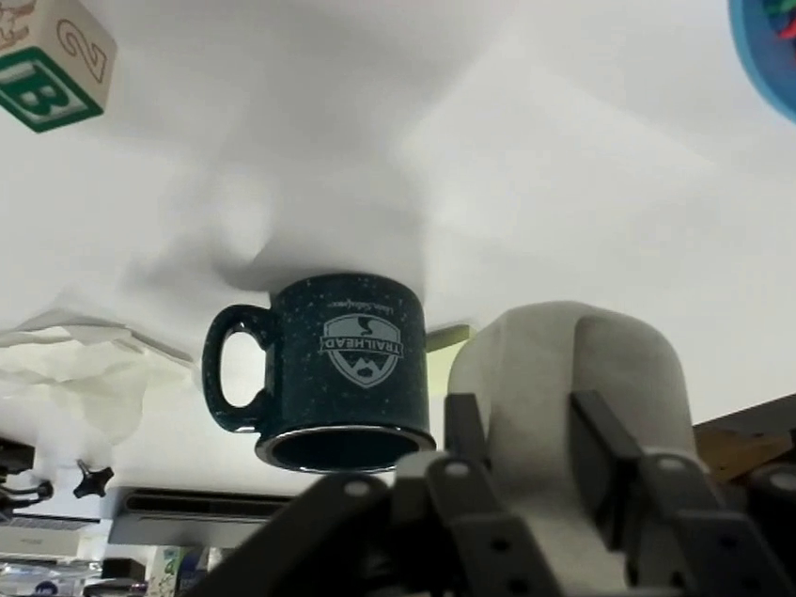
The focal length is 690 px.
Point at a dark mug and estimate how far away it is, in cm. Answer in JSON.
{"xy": [335, 415], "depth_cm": 34.9}
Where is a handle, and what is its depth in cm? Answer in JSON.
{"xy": [243, 318], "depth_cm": 39.1}
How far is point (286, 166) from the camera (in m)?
0.304
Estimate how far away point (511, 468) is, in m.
0.154
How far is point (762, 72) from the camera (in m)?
0.185
